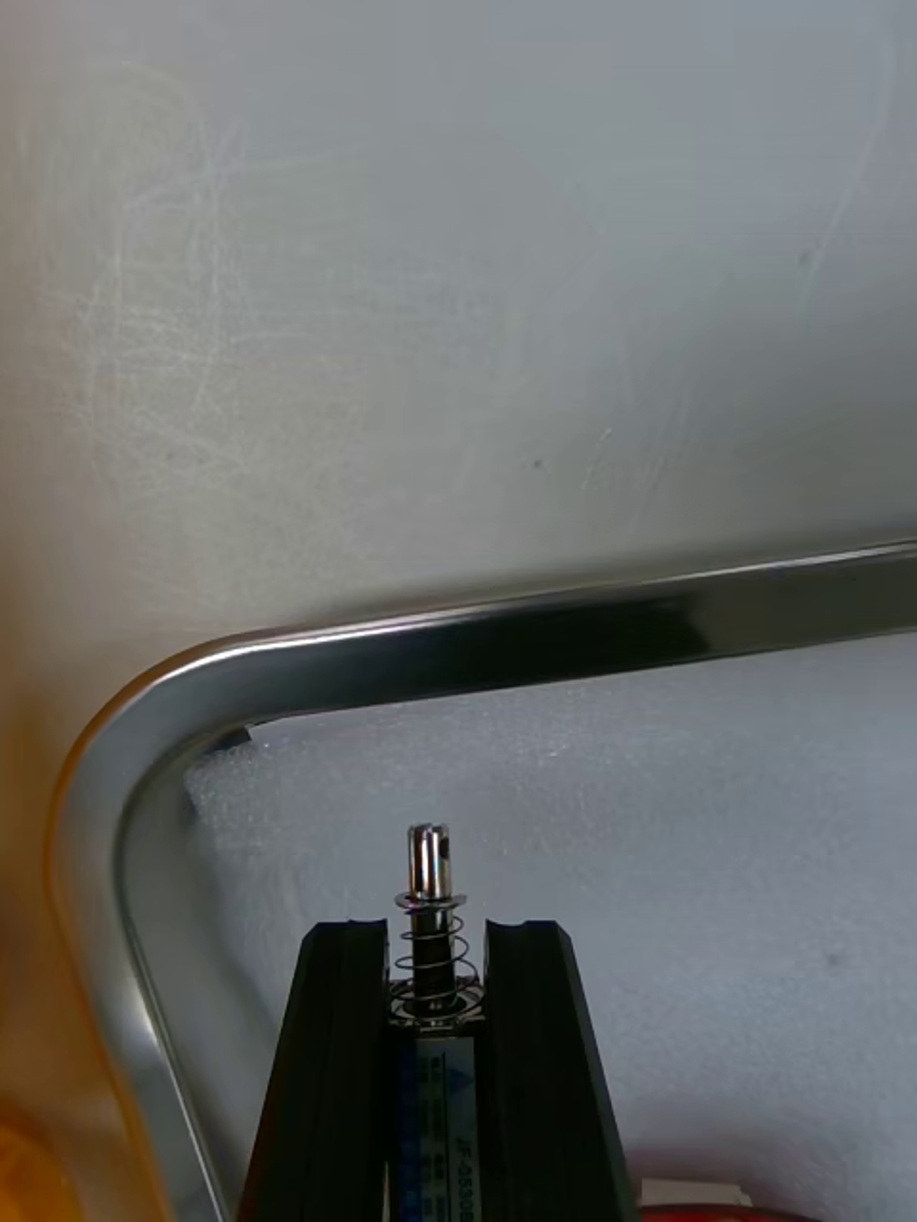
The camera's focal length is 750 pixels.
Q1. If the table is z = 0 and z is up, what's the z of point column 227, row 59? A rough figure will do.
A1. 0 cm

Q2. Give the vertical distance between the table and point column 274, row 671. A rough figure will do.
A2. 3 cm

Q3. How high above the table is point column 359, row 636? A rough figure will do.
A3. 3 cm

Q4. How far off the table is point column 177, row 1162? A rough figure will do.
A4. 3 cm

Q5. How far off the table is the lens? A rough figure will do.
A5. 12 cm

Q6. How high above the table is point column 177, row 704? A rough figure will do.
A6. 3 cm

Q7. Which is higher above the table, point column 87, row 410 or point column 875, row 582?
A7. point column 875, row 582

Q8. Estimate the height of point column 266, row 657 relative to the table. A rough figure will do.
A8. 3 cm

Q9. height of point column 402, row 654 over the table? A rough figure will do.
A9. 3 cm

